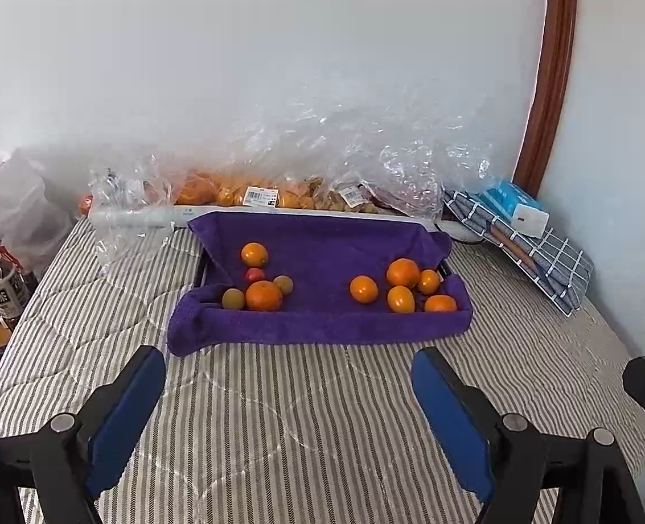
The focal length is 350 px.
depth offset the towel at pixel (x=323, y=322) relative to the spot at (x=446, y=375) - 265 millimeters
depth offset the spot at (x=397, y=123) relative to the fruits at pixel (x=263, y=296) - 211 millimeters
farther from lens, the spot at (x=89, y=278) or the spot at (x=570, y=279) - the spot at (x=570, y=279)
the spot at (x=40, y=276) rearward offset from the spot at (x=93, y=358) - 189 millimeters
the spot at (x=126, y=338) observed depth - 333 millimeters
